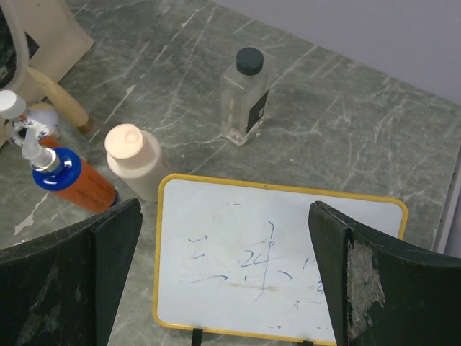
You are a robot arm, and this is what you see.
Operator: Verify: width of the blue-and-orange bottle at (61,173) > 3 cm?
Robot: Yes.
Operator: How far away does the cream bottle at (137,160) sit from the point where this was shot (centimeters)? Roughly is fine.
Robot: 34 cm from the camera.
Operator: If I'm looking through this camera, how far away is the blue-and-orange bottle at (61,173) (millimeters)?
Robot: The blue-and-orange bottle at (61,173) sits about 335 mm away.
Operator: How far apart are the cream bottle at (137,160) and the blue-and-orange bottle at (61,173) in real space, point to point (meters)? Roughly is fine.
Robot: Approximately 0.09 m.
